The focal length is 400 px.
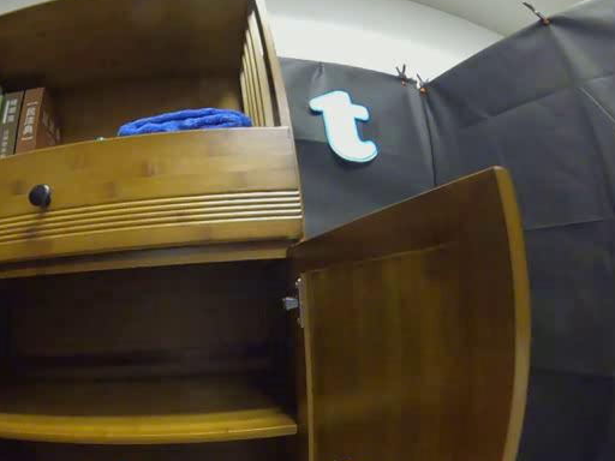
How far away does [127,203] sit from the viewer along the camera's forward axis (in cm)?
38.0

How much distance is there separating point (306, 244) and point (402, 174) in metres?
0.936

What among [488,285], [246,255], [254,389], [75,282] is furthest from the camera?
[75,282]

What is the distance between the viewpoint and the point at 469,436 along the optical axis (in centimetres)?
15.8

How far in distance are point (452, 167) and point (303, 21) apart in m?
0.893

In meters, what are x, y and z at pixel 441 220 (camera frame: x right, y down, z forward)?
(0.070, -0.008, 0.195)

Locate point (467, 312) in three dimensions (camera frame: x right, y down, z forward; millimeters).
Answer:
(80, 41, 175)

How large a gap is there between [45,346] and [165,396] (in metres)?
0.354

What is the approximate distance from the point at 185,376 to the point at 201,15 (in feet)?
2.700

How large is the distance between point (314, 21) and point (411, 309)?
160.1cm

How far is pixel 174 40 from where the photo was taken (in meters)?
0.721

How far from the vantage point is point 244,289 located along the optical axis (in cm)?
79.4

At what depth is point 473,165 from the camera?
3.711ft

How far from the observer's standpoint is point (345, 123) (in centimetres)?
120.4

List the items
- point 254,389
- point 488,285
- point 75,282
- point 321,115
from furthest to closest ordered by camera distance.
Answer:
point 321,115 → point 75,282 → point 254,389 → point 488,285

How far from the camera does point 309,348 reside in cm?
38.4

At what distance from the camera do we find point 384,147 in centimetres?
123.8

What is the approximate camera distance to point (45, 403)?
16.28 inches

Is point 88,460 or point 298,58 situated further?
point 298,58

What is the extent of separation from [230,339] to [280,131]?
0.512 metres

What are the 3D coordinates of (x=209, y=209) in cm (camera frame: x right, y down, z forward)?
(-10.2, -2.7, 39.9)

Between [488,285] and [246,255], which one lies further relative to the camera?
[246,255]

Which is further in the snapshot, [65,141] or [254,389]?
[65,141]
